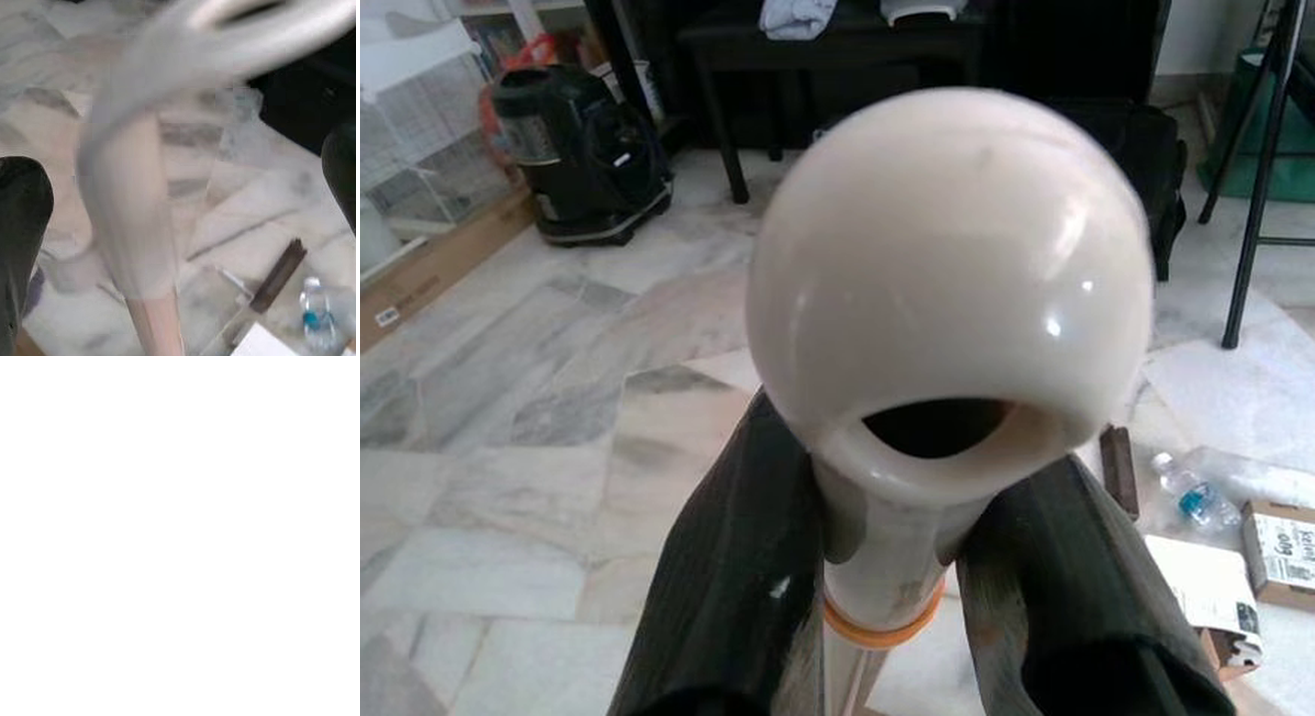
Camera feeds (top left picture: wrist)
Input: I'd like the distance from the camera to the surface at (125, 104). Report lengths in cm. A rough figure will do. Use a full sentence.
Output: The z-distance from the camera to the surface at (125, 104) is 7 cm.
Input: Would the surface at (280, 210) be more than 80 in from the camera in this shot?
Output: no
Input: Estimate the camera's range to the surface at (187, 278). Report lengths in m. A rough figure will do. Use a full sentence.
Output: Relative to the camera, the surface at (187, 278) sits at a depth of 0.86 m.
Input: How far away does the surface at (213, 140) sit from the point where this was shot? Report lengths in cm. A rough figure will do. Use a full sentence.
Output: Measured from the camera, the surface at (213, 140) is 110 cm away.
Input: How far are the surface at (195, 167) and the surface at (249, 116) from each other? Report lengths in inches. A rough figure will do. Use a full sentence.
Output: The straight-line distance between the surface at (195, 167) and the surface at (249, 116) is 9 in.
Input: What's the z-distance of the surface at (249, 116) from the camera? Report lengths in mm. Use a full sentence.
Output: The estimated depth of the surface at (249, 116) from the camera is 1159 mm.
